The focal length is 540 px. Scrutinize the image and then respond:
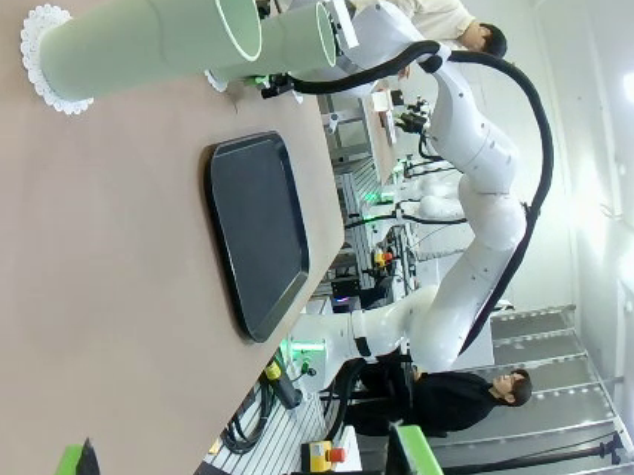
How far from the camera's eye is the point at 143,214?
488 mm

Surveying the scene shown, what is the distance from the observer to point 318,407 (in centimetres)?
142.5

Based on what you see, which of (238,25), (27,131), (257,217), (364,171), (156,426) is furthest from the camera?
(364,171)

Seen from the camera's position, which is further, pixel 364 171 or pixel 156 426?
pixel 364 171

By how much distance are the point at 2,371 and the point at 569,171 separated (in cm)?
566.7

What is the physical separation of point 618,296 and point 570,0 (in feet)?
8.481

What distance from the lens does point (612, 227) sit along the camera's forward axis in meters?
4.286

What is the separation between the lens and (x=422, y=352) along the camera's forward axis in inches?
45.83

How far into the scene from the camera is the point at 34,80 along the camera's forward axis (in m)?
0.357

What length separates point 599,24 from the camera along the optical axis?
3.647 m

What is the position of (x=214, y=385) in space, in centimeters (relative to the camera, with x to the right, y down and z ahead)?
(-11.2, 16.3, 57.3)

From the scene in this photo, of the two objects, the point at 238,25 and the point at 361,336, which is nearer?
the point at 238,25

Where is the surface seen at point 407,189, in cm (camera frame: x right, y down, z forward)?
(59.0, -31.3, 346.2)

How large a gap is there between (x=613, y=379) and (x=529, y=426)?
39.76 inches

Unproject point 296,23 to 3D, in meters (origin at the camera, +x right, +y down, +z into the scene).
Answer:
(-0.022, -0.274, 0.653)

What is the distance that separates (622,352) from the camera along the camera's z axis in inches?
170.67

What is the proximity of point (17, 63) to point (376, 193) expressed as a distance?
301.1cm

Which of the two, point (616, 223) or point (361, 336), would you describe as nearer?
point (361, 336)

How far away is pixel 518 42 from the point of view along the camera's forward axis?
4862 mm

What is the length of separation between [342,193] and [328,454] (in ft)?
5.842

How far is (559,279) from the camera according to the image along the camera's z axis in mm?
5576

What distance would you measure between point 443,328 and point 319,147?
489 mm

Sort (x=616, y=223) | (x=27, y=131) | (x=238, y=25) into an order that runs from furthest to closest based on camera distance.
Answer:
(x=616, y=223)
(x=238, y=25)
(x=27, y=131)
